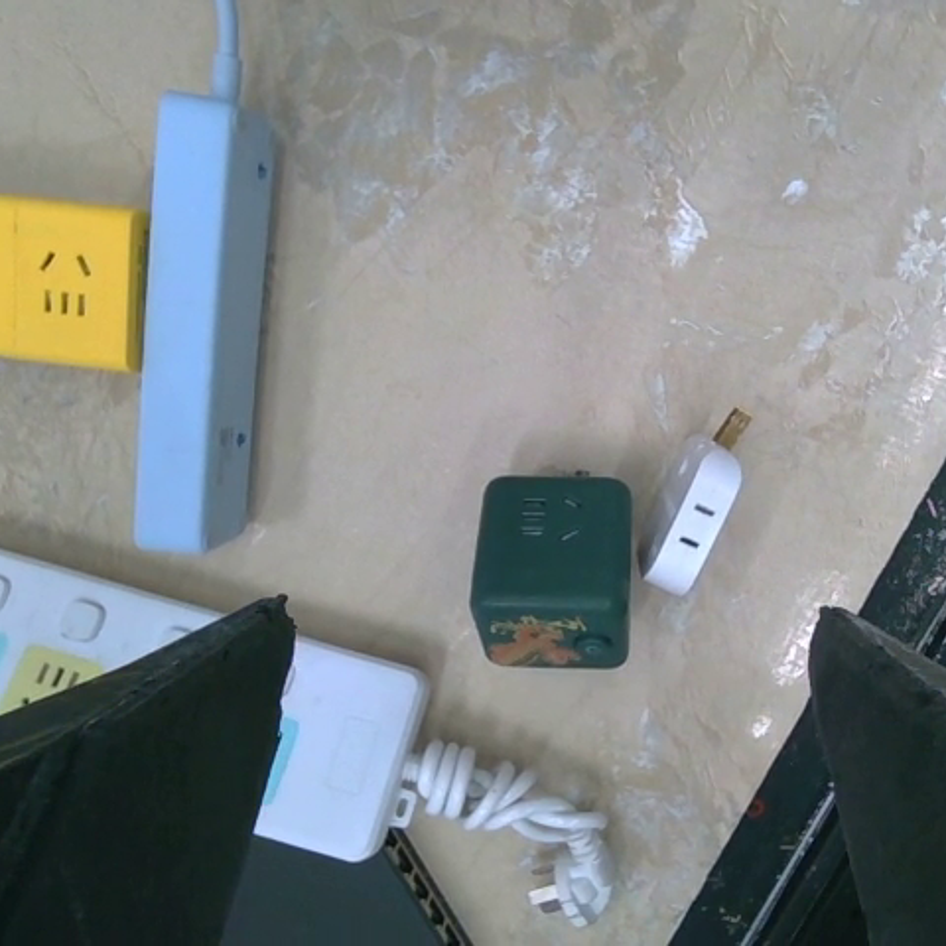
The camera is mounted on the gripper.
Of the white plug at [702, 481] and the green cube socket at [550, 560], how many sit further left in the photo than the green cube socket at [550, 560]: none or one?
None
A guess about which side of the white plug at [702, 481] the green cube socket at [550, 560] is on turned out correct. Which side was guessed, right or left?
Left
